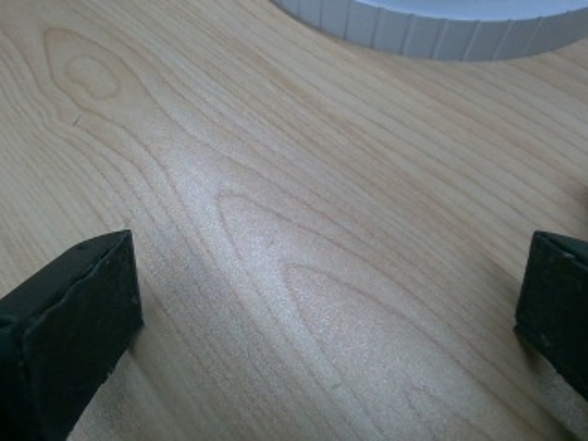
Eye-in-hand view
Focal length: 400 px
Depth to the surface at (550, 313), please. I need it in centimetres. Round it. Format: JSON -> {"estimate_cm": 8}
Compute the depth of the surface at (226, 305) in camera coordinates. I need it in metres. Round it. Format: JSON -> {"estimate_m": 0.10}
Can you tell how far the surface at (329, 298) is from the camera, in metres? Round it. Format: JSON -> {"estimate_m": 0.10}
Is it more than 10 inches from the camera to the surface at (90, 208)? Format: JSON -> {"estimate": false}
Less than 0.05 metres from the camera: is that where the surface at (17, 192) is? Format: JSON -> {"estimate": false}
